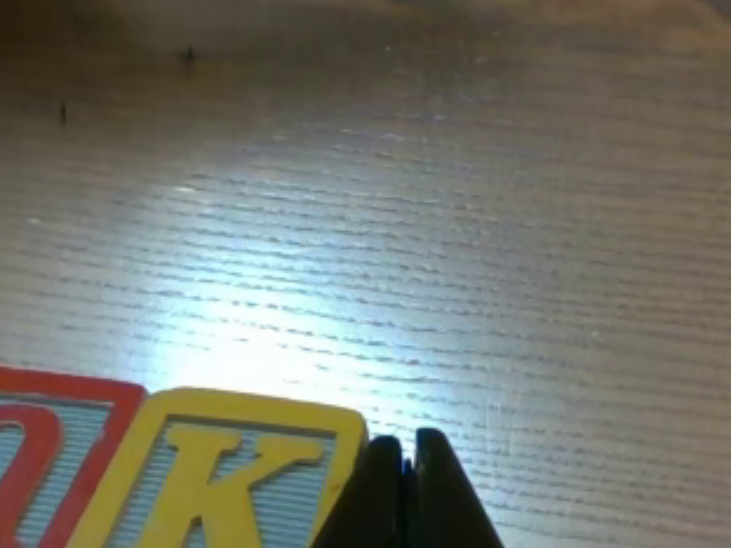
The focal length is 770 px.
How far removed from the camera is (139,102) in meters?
0.200

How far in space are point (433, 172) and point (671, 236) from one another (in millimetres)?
64

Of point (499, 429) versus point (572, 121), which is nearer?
point (572, 121)

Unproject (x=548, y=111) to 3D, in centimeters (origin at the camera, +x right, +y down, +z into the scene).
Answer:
(4.7, -4.1, 19.1)

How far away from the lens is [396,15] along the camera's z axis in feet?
0.615

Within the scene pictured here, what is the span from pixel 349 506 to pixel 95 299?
0.530ft

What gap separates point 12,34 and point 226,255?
3.17 inches

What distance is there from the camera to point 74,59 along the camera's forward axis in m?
0.198

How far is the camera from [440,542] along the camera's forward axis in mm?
67

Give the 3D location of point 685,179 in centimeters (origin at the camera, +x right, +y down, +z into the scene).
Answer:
(8.3, -2.4, 19.3)

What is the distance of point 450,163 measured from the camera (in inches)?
7.77

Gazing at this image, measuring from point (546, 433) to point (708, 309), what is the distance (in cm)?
5.6

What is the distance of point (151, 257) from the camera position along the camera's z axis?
212 millimetres

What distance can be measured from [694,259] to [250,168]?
0.393 feet

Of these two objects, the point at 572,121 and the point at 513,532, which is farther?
the point at 513,532

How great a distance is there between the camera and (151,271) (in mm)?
213

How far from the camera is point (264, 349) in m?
0.217

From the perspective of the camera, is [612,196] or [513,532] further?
[513,532]

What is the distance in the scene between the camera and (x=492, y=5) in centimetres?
18.5

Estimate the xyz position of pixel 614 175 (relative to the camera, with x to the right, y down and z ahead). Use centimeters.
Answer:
(6.5, -2.6, 19.4)

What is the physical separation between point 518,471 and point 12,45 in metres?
0.181
